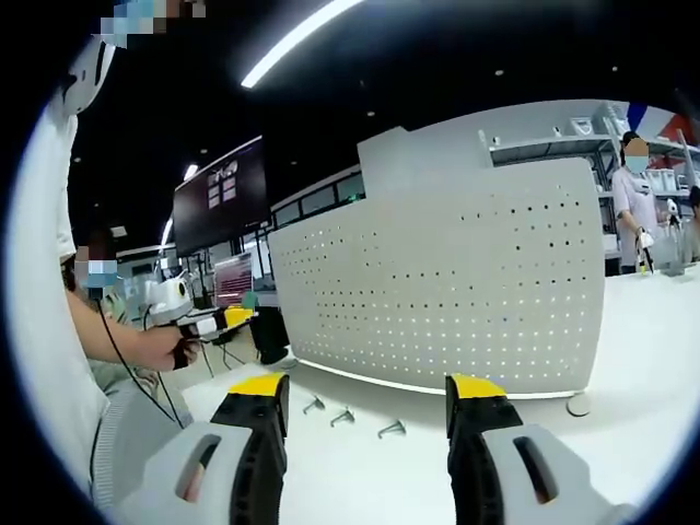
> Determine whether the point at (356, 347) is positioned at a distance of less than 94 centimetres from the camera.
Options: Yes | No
Yes
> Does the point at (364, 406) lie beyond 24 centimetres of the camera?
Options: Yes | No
Yes
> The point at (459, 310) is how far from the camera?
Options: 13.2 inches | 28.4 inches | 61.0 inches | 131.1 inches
13.2 inches
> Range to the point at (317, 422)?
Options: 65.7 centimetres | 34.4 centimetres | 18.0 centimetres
34.4 centimetres
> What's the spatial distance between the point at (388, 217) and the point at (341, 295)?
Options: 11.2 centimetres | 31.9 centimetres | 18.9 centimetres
18.9 centimetres
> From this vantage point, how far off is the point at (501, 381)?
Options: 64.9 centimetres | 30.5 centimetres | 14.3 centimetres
30.5 centimetres
